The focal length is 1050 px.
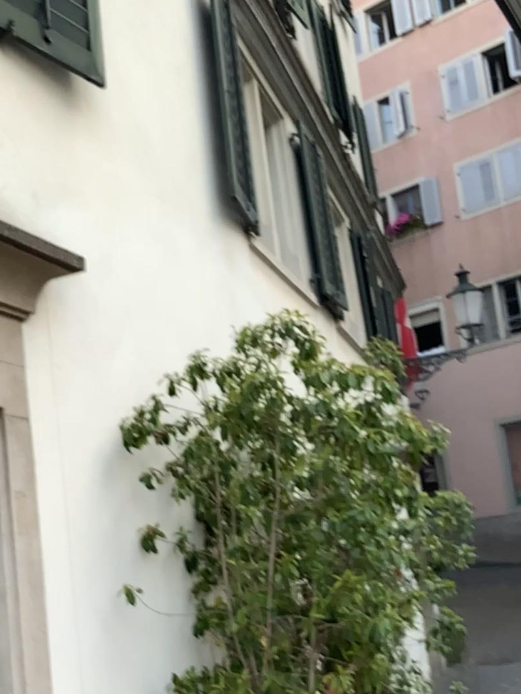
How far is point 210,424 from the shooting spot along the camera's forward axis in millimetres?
4165

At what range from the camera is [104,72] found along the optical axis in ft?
15.1

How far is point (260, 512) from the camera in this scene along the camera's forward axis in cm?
391

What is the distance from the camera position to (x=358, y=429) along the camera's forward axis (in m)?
3.95

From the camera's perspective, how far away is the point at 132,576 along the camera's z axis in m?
4.04

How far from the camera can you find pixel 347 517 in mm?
3821

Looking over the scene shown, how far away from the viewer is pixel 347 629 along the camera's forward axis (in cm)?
382

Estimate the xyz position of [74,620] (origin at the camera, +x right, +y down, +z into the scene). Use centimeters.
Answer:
(-65, 95, 356)

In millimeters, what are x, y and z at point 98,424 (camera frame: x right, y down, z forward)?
(-626, 300, 4029)

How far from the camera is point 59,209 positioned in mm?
4067

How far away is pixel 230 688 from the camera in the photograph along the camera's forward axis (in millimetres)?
3834

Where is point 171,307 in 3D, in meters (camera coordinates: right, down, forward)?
(-0.42, -0.19, 5.00)
